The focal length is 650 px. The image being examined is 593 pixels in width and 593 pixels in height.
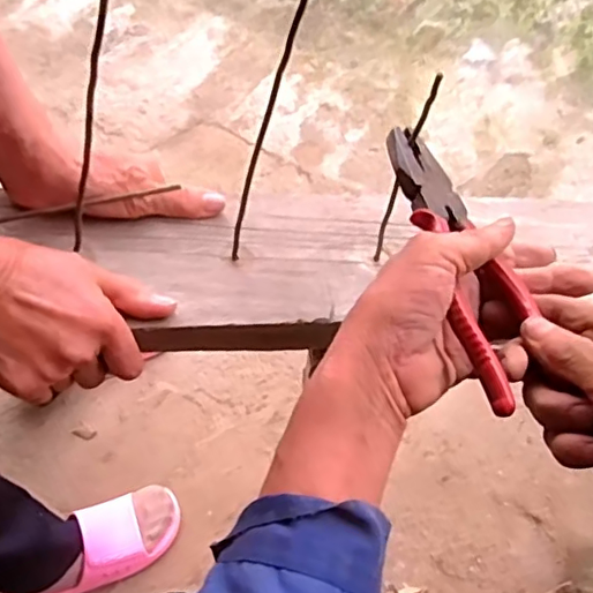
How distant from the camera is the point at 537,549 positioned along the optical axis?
30.65 inches

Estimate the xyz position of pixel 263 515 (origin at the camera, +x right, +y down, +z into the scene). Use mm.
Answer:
(-16, 109, 303)

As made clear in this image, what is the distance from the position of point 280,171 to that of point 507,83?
441 mm

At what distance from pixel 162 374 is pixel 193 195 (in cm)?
54.9

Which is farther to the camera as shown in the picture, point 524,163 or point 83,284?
point 524,163

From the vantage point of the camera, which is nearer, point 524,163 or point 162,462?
point 162,462

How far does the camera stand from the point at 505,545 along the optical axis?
31.05 inches

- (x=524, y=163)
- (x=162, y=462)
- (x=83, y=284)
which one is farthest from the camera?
(x=524, y=163)

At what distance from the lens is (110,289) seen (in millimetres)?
420

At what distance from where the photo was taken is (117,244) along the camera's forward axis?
464 millimetres

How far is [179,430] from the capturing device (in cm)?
94.1

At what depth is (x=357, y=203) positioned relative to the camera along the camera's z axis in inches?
21.24

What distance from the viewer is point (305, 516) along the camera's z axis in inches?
11.53

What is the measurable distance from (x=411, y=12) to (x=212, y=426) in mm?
917

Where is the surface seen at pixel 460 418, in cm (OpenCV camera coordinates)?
(23.1, 17.6, 88.1)

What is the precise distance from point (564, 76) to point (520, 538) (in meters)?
0.834

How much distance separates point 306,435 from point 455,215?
0.541ft

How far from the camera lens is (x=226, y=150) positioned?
3.957 ft

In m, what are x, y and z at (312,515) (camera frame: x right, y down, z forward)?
(0.007, 0.105, 0.293)

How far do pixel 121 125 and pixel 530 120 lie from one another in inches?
29.13

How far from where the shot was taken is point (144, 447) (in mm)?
934

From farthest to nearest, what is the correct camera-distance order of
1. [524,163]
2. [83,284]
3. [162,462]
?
[524,163] → [162,462] → [83,284]

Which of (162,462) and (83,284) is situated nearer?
(83,284)
